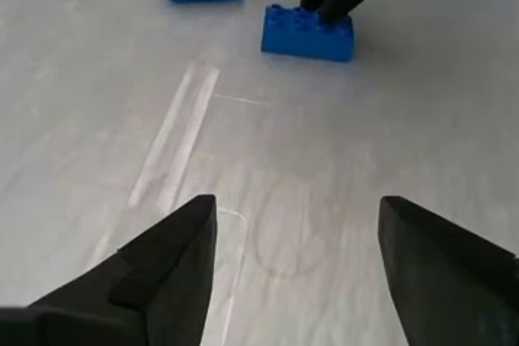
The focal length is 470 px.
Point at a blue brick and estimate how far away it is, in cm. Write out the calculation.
Position in the image: (297, 34)
Opposite edges: (263, 27), (354, 38)
Apparent size = √((354 - 263)² + (38 - 27)²) = 92 px
Actual size ≈ 6.4 cm
Depth = focal length × actual size / apparent size = 470 × 6.4 / 92 = 32.7 cm
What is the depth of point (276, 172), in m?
0.26
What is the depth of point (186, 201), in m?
0.24
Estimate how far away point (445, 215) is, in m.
0.25
